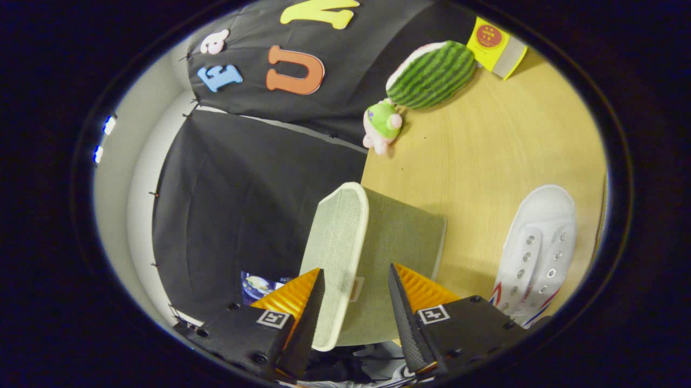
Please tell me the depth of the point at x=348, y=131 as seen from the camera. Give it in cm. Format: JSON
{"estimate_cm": 93.5}
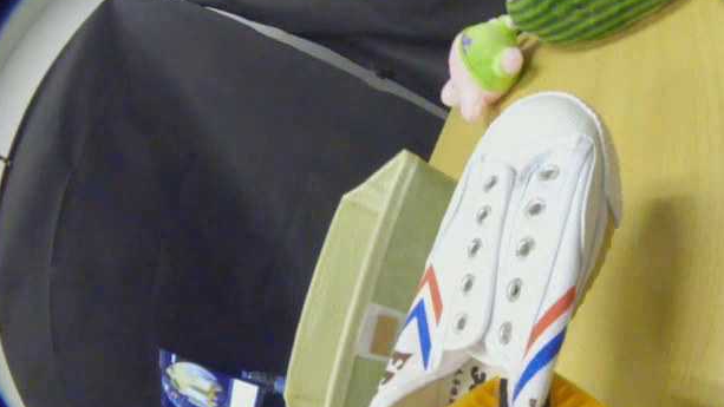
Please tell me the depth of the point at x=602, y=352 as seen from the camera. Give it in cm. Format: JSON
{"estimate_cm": 21.0}
